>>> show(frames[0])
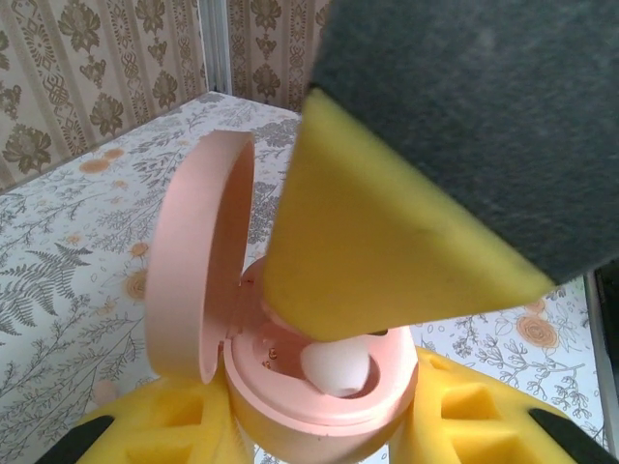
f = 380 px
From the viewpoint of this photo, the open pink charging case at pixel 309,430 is 6.0 cm away.
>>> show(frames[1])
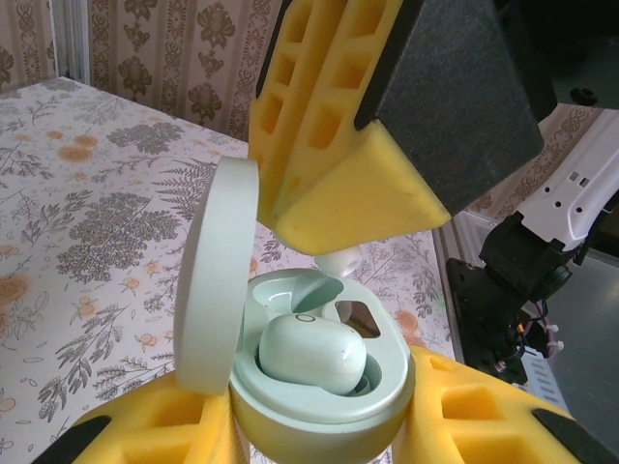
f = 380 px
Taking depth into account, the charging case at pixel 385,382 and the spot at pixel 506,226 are 40.9 cm apart.
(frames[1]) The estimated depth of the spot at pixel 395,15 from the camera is 6.8 cm.
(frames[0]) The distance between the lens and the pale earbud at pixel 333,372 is 6.5 cm.
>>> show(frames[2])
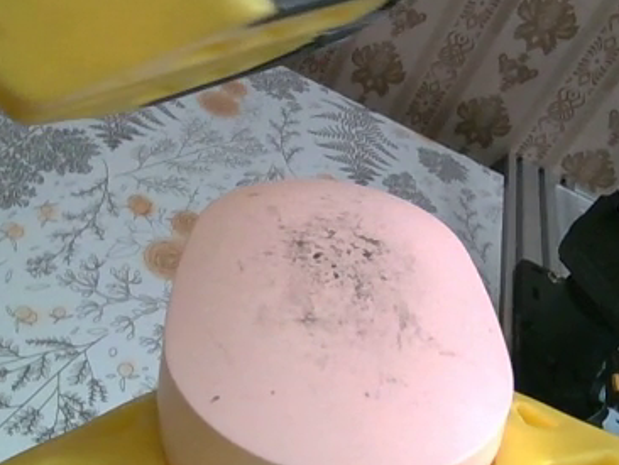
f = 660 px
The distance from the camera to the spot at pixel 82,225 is 45.9 cm.
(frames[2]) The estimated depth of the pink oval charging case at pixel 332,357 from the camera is 6.7 cm.
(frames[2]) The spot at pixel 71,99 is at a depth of 8.8 cm.
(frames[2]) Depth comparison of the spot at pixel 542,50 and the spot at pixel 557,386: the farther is the spot at pixel 542,50.
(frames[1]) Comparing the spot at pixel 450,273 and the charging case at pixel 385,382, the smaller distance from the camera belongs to the charging case at pixel 385,382.
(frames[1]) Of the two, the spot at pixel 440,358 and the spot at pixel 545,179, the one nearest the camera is the spot at pixel 440,358.
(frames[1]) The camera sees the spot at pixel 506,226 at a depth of 42.2 cm.
